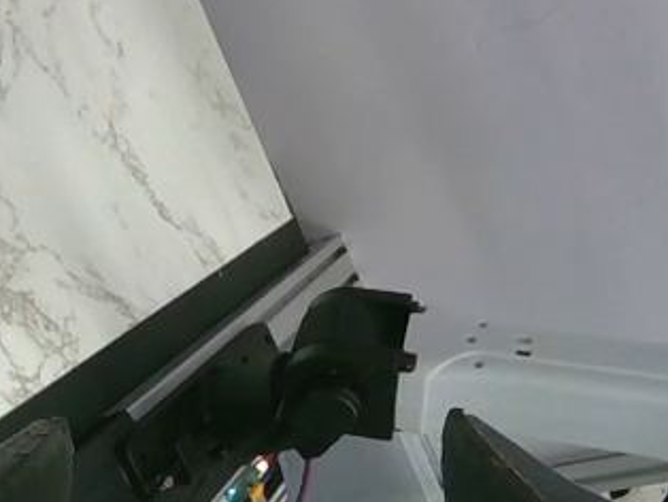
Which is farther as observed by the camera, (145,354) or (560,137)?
(560,137)

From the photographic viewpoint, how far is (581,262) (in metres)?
0.767

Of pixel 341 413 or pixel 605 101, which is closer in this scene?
pixel 341 413

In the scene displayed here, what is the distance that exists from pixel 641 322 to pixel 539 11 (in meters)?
0.285

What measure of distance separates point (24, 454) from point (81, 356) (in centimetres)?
36.7

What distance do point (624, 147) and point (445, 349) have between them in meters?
0.335

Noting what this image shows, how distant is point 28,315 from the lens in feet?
1.457

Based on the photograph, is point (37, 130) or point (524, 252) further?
point (524, 252)

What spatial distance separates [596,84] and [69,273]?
1.496 feet

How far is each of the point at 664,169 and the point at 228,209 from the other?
14.16 inches

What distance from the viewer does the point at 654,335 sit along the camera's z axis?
30.22 inches

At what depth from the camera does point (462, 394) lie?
0.463 meters

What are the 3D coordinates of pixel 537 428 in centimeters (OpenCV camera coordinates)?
(11.2, 9.9, 46.5)

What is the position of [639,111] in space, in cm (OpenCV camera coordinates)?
(24.4, -11.0, 70.8)

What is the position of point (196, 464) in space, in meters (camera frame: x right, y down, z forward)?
(-0.086, 0.134, 0.508)

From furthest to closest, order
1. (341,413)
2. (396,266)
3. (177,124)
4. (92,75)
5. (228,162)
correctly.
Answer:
(396,266)
(228,162)
(177,124)
(92,75)
(341,413)

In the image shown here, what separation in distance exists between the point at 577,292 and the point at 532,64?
0.207 m

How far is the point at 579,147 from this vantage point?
73.1 centimetres

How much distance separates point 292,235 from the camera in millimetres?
760

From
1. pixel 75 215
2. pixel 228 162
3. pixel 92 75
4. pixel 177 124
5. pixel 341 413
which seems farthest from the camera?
pixel 228 162

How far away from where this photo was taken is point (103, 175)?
0.539 metres

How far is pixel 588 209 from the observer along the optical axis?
0.748 metres

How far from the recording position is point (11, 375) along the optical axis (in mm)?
420
